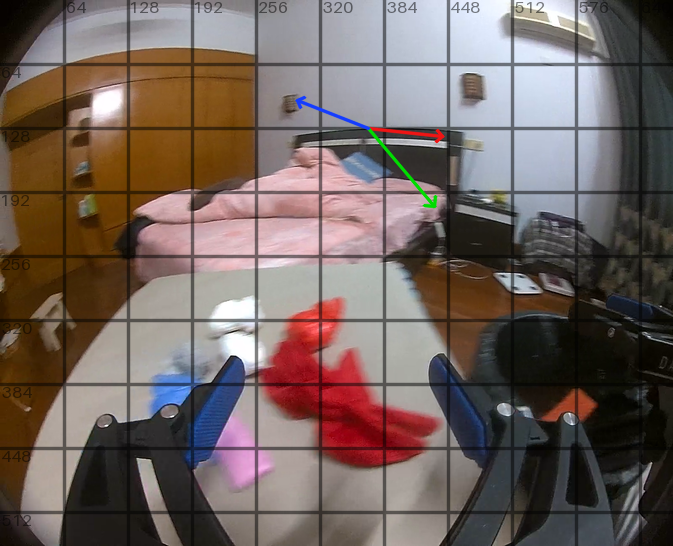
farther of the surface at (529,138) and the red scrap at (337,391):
the surface at (529,138)
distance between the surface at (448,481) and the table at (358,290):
34.0 centimeters
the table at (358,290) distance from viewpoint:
45.2 centimeters
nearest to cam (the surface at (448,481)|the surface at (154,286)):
the surface at (448,481)
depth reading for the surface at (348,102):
219.3 centimeters
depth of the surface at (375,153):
222.2 centimeters
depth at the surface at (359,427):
19.5 centimeters
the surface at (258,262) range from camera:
70.1 centimeters
